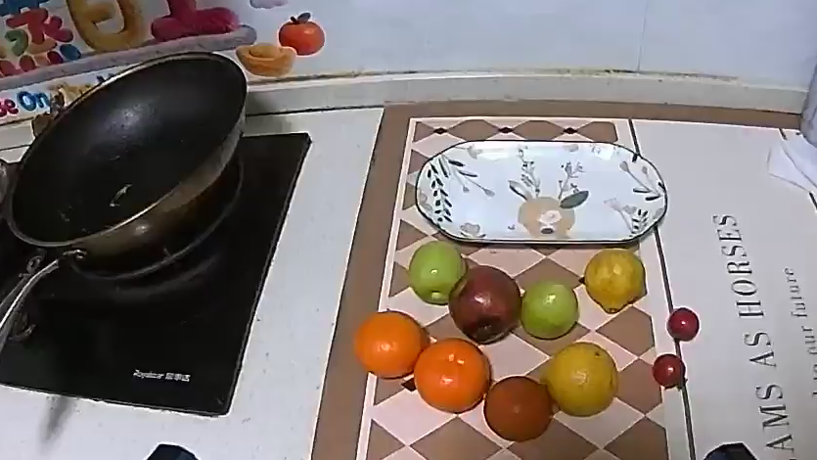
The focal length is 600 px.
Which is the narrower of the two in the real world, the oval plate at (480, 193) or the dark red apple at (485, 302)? the dark red apple
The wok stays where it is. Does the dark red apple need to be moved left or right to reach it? left
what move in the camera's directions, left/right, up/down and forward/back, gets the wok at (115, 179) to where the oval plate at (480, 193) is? right: 45.3 cm, down: 2.6 cm, forward: 1.7 cm
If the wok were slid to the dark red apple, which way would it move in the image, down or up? down
